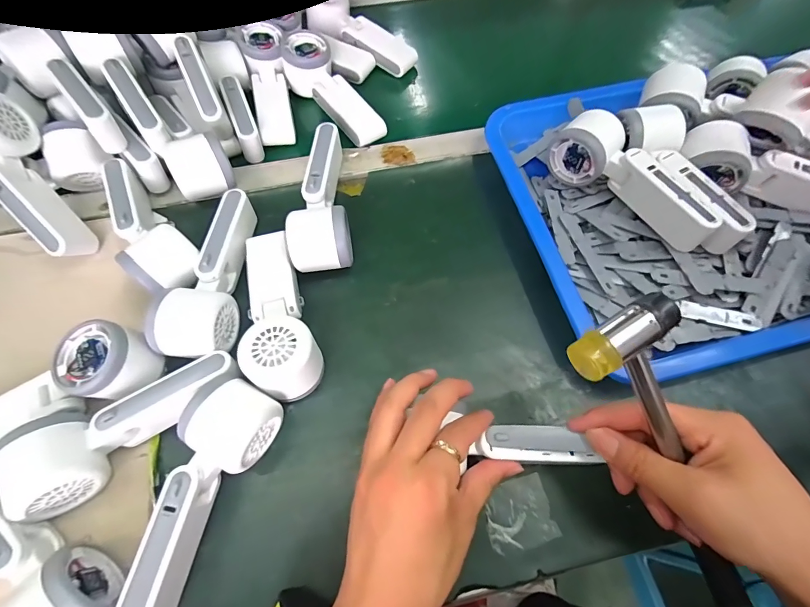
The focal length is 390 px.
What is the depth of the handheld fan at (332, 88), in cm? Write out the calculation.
Edge pixels: (286, 36), (366, 145)
Real size ≈ 16.2 cm
Size in pixels = √((366 − 286)² + (145 − 36)²) = 135 px
Distance from the camera = focal length × real size / size in pixels = 390 × 16.2 / 135 = 46.8 cm
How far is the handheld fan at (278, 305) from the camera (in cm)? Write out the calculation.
Edge pixels: (247, 239), (297, 400)
Real size ≈ 14.6 cm
Size in pixels = √((297 − 247)² + (400 − 239)²) = 169 px
Distance from the camera = focal length × real size / size in pixels = 390 × 14.6 / 169 = 33.7 cm
